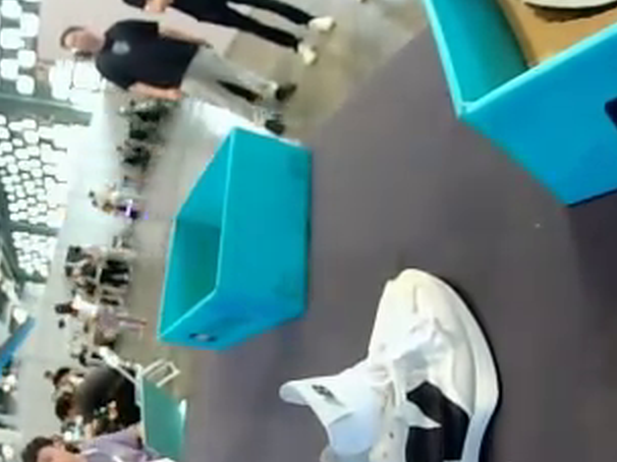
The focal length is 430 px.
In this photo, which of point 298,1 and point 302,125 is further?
point 298,1

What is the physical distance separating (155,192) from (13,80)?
3012 millimetres

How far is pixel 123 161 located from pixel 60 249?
5.909 ft

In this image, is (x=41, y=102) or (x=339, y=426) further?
(x=41, y=102)

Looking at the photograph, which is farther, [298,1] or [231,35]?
[231,35]

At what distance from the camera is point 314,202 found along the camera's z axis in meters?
0.688

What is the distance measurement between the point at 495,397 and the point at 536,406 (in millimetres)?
37

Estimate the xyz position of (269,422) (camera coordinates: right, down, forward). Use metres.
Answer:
(-0.056, 0.295, 0.614)

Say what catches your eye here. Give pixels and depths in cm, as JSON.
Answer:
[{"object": "white sneaker", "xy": [410, 416], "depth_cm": 28.8}]

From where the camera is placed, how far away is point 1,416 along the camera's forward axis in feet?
16.769

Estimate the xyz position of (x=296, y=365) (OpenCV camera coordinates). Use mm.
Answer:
(-16, 193, 596)

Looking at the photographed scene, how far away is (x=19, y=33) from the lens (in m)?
4.588

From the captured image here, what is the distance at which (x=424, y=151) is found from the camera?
1.594 ft

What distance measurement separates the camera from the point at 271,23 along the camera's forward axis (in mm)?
3504

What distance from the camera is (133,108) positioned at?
21.932 feet

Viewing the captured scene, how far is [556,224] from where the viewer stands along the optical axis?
0.313m

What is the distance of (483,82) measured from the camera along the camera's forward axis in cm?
27.8

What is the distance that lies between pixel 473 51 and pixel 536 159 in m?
0.095
